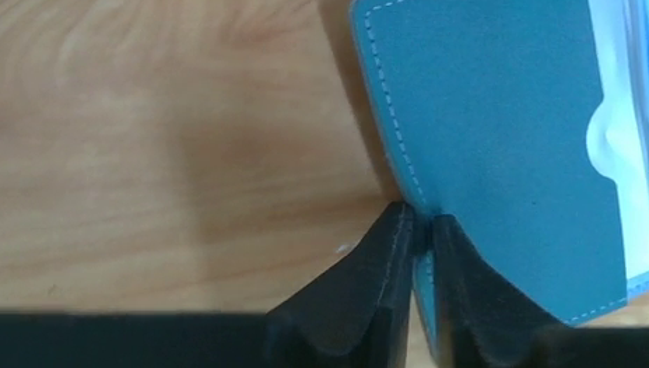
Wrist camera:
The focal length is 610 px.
pixel (x=406, y=45) camera depth:
13.8 cm
proximity winner pixel (x=458, y=326) vs pixel (x=379, y=126):
pixel (x=458, y=326)
pixel (x=371, y=165) distance from viewpoint:
14.7 cm
